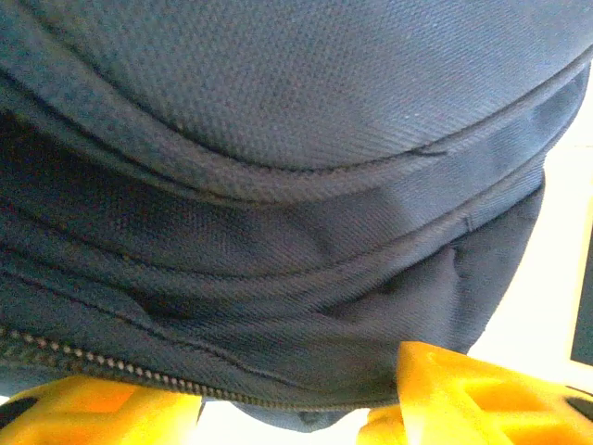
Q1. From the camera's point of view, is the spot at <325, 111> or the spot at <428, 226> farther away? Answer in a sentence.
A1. I think the spot at <428, 226>.

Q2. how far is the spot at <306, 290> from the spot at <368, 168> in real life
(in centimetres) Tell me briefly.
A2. Around 3.2 cm.

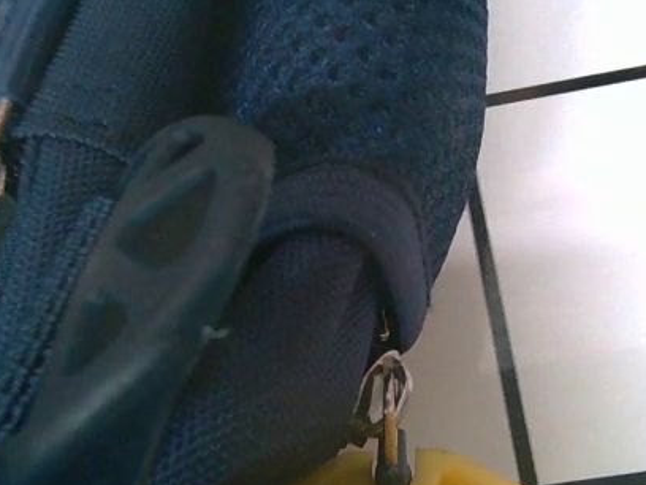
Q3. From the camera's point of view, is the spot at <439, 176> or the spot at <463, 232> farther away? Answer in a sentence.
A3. I think the spot at <463, 232>.

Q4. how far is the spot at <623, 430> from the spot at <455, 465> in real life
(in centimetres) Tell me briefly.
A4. Around 6.8 cm.

